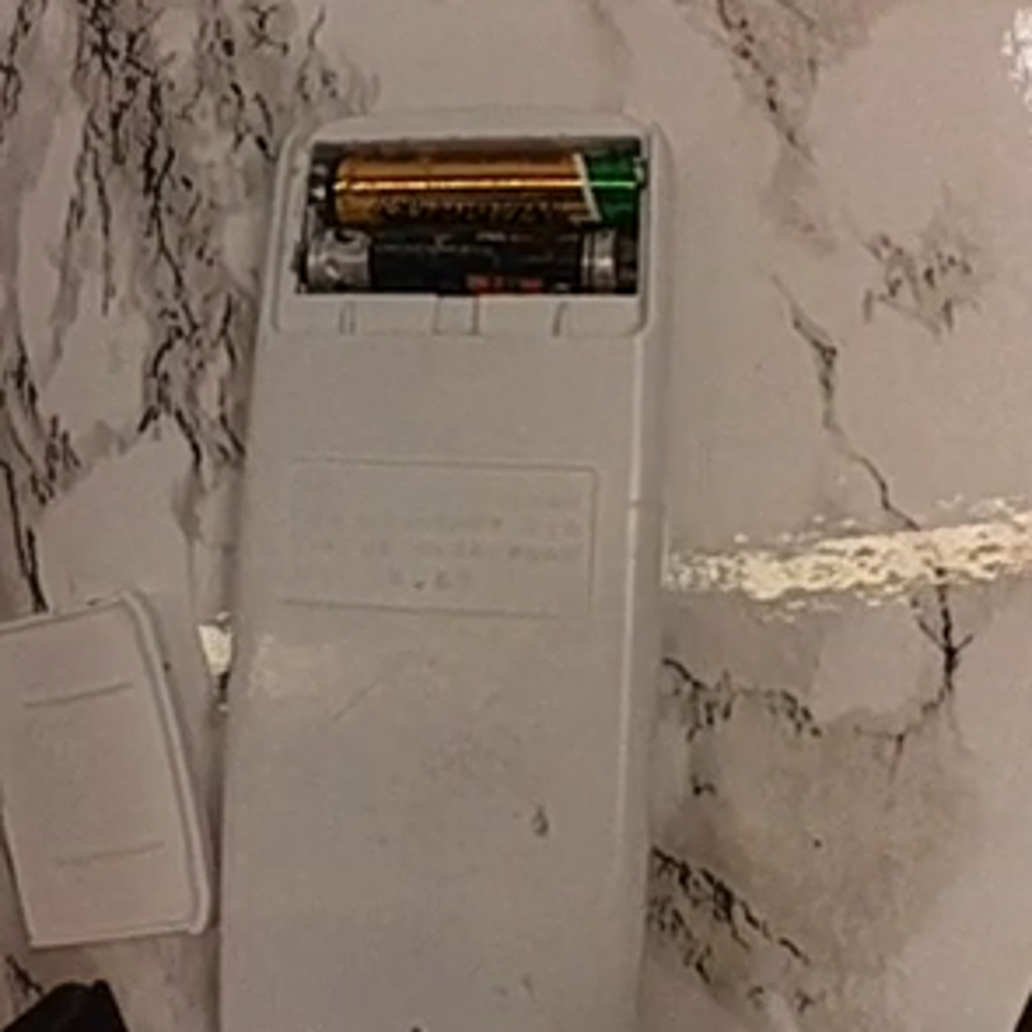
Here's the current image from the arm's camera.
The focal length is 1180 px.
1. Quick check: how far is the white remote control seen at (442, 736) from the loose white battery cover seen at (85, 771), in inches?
My estimate is 2 inches.
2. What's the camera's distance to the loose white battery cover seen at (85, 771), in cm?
Looks like 16 centimeters.
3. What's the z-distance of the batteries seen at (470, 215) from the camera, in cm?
About 15 centimeters from the camera.
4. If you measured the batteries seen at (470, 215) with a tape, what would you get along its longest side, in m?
Around 0.05 meters long.
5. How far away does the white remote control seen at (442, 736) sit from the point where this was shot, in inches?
5 inches, roughly.
